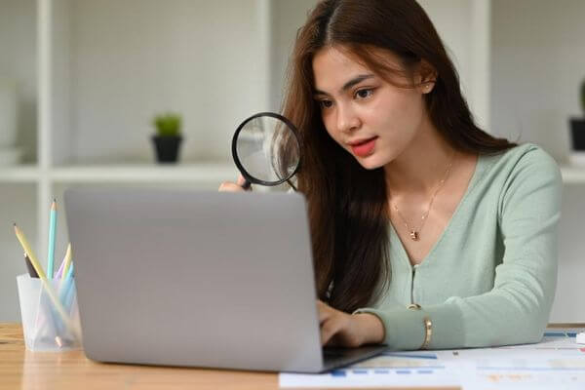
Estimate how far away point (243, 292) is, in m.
1.890
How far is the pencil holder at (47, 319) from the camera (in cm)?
210.0
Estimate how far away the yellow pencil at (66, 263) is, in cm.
213.1
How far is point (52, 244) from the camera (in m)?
2.153
